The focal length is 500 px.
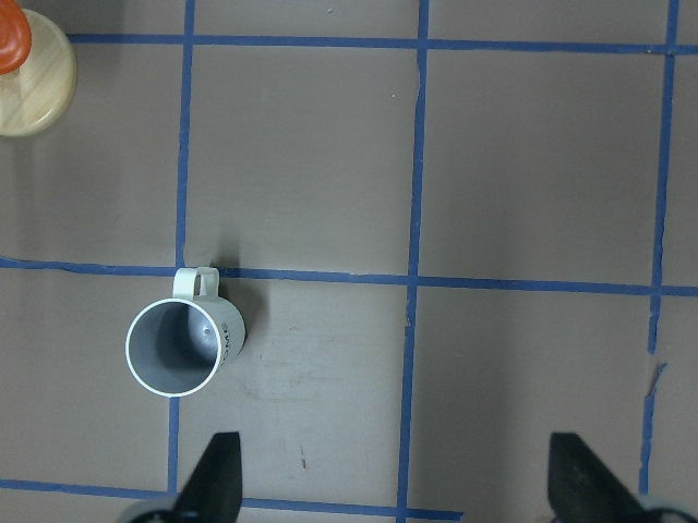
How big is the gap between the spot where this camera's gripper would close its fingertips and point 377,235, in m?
0.364

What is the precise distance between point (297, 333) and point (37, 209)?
305 mm

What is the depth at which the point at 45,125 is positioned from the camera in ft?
1.670

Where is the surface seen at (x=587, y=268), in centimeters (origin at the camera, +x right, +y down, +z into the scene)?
(23.3, 0.8, 50.4)

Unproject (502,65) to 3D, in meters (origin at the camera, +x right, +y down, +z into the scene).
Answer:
(0.148, -0.195, 0.503)

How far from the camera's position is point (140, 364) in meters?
0.445

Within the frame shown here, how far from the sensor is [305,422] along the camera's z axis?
524mm

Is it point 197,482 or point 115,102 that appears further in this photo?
point 115,102

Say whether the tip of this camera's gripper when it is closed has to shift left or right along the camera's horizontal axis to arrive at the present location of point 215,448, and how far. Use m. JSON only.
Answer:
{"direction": "left", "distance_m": 0.049}

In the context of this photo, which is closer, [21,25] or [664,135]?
[21,25]

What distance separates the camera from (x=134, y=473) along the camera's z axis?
0.535 metres

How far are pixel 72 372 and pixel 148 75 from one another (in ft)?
1.060

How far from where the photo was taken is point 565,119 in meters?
0.501

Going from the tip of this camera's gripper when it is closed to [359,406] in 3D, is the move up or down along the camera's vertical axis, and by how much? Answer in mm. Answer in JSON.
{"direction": "down", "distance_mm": 93}

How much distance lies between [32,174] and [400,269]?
0.401 metres

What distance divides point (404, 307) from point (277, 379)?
0.496ft

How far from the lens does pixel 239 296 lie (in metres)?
0.525

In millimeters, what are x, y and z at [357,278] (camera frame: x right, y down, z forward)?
(3, 18, 517)

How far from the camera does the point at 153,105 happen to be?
52.3 cm

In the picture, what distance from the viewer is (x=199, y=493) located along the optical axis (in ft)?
0.371

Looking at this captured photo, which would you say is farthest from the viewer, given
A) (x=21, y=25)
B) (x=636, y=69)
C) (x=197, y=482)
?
(x=636, y=69)

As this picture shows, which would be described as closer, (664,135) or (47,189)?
(664,135)

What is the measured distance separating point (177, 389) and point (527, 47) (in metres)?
0.467

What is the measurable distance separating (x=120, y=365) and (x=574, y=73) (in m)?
0.553

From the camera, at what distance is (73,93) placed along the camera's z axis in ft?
1.722

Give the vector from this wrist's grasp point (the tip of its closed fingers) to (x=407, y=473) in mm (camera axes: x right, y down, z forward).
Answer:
(43, 161, 359)

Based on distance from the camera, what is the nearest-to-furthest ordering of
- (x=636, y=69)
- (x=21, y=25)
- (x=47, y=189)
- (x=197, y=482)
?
1. (x=197, y=482)
2. (x=21, y=25)
3. (x=636, y=69)
4. (x=47, y=189)
